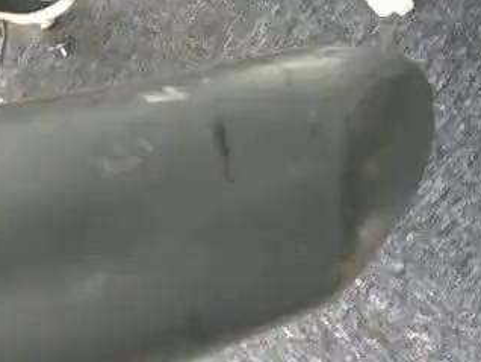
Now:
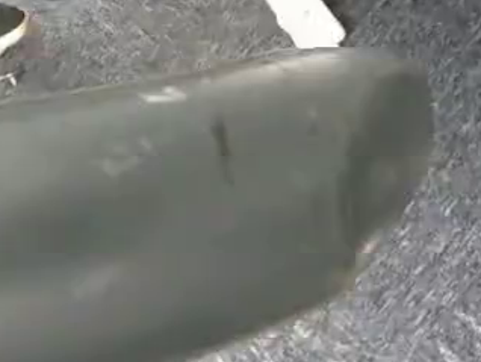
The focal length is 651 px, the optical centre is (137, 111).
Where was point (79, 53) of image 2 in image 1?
[131, 21]
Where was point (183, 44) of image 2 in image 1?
[241, 7]
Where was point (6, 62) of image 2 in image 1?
[56, 33]
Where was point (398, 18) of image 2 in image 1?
out of view
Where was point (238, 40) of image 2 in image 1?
out of view
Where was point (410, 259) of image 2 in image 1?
out of view
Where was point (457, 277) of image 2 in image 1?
out of view
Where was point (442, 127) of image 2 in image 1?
out of view
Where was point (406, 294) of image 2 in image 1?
out of view
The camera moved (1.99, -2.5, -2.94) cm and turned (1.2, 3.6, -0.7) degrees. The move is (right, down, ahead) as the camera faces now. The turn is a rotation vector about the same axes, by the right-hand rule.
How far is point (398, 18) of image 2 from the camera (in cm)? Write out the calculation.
Match in image 1: out of view, so can't triangulate
Depth: about 67.0 cm
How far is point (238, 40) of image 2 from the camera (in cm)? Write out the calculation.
Match in image 1: out of view, so can't triangulate
Depth: about 78.1 cm
